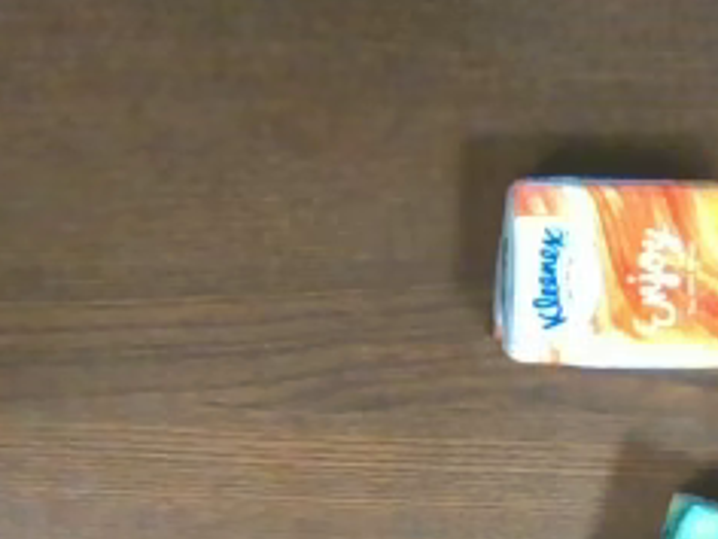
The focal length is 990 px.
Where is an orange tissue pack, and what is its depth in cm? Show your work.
Pixel: (628, 257)
Edges: (628, 368), (633, 182)
Apparent span = √((633 − 628)² + (368 − 182)²) = 186 px
True span ≈ 5.5 cm
Depth = focal length × true span / apparent span = 990 × 5.5 / 186 = 29.3 cm
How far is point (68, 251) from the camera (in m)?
0.318
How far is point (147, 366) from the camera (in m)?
0.317
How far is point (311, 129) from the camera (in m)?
0.318
